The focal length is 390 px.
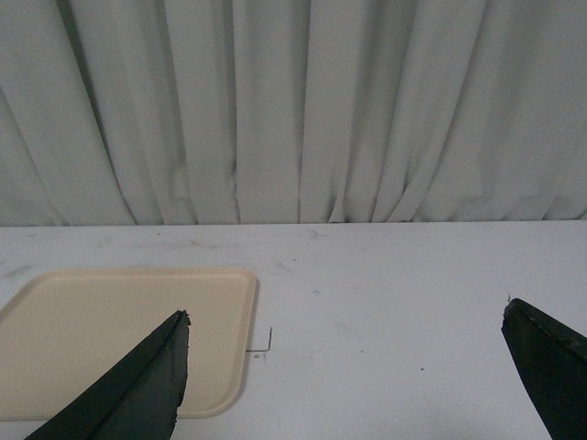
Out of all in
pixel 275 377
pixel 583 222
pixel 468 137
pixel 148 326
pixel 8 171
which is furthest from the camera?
pixel 583 222

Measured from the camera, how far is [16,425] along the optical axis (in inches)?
13.90

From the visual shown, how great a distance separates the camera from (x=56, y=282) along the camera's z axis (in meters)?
0.54

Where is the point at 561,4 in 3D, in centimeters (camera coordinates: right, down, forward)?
(32.3, -26.0, 46.1)

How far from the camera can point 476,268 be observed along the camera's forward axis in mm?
546

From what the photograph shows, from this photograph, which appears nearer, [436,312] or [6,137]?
[436,312]

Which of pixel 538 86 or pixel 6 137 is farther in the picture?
pixel 6 137

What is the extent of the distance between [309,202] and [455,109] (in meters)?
0.26

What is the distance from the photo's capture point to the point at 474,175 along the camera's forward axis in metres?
0.60

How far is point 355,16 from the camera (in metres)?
0.46

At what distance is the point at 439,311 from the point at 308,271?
18.1 centimetres

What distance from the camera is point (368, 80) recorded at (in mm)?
525

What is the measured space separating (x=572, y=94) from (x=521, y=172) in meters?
0.13

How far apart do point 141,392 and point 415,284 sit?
0.49 meters

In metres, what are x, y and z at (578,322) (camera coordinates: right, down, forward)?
(0.345, 0.124, 0.455)

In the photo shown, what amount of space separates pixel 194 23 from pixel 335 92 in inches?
7.57

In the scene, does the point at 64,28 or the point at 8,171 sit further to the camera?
the point at 8,171

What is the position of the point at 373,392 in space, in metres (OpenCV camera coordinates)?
(0.079, 0.171, 0.378)

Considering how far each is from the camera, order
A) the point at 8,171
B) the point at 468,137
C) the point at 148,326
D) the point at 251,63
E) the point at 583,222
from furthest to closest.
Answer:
the point at 583,222 > the point at 8,171 > the point at 468,137 > the point at 251,63 > the point at 148,326

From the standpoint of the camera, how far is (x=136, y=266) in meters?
0.57

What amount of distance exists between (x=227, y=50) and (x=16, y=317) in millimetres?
423

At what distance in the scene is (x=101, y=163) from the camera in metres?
0.58

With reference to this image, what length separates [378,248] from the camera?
0.59 metres
